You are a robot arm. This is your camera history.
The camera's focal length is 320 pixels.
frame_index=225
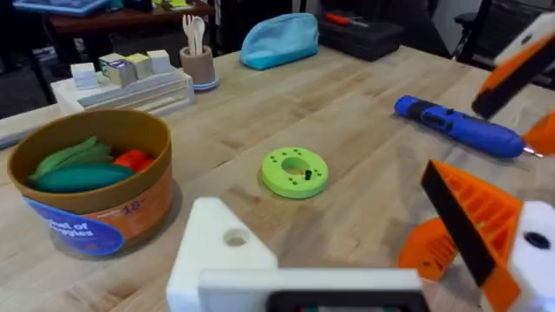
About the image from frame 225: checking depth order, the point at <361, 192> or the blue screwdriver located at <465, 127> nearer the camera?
The point at <361, 192>.
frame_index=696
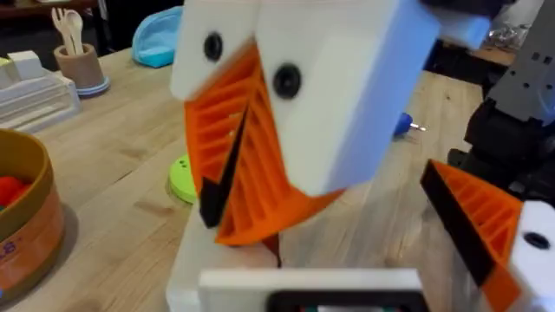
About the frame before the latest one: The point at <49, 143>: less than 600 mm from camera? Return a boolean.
True
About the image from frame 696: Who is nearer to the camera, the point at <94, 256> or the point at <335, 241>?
The point at <94, 256>.
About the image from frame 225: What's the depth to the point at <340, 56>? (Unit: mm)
811 mm.
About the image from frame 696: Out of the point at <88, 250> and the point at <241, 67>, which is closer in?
The point at <241, 67>.
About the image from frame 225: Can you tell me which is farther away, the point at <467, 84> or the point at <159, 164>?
The point at <467, 84>.
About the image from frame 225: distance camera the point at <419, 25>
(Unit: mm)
1739 mm.
